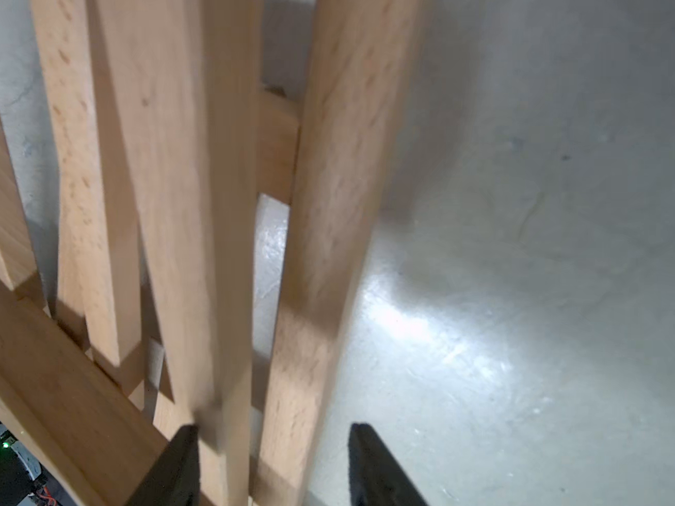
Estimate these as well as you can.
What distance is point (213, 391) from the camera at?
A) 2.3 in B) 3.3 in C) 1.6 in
B
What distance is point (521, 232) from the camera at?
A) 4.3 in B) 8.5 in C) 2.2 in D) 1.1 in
A
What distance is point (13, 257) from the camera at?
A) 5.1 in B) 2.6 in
A
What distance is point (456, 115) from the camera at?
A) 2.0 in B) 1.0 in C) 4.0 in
C
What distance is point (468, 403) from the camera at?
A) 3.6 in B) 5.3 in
B
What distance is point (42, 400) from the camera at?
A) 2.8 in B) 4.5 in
B
